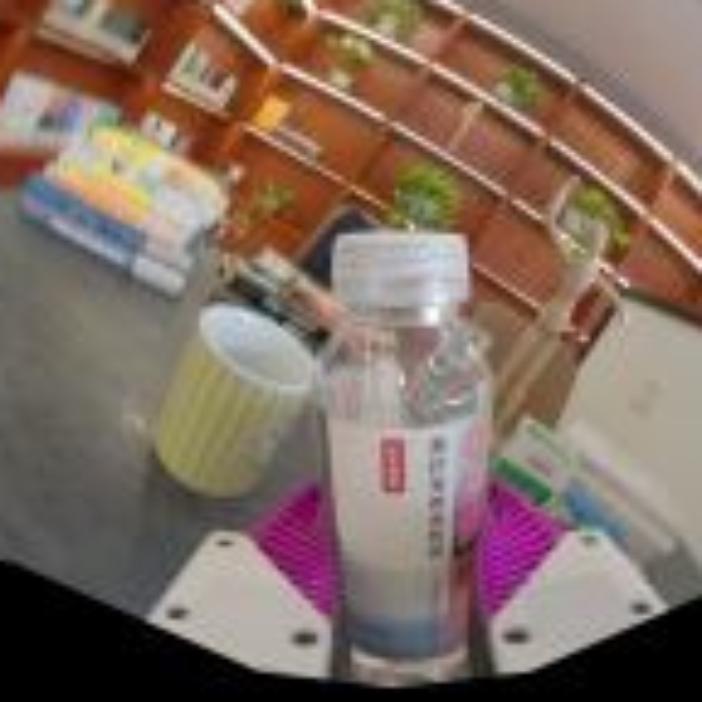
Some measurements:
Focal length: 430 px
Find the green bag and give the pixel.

I don't see a green bag.

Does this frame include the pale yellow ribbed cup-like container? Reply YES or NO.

YES.

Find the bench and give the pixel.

I can't find the bench in this picture.

